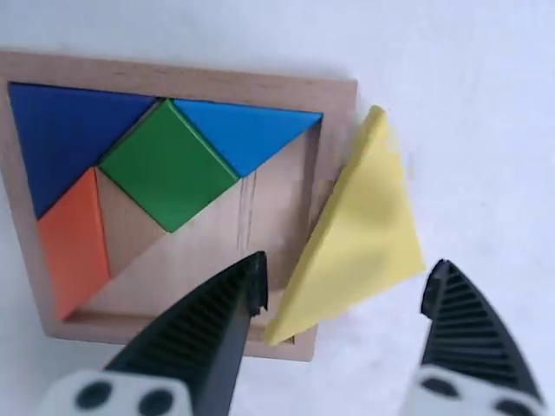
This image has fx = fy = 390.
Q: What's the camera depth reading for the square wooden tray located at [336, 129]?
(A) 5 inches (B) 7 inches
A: A
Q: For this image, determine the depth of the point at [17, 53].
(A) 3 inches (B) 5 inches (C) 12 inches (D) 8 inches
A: B
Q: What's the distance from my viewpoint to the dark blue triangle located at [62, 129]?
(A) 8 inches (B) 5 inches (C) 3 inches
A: B
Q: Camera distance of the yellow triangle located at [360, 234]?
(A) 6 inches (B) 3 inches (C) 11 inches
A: A
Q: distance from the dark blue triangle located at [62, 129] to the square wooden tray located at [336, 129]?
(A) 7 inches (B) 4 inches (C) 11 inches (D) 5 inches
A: B
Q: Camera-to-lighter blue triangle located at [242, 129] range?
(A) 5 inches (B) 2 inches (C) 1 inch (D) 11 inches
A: A
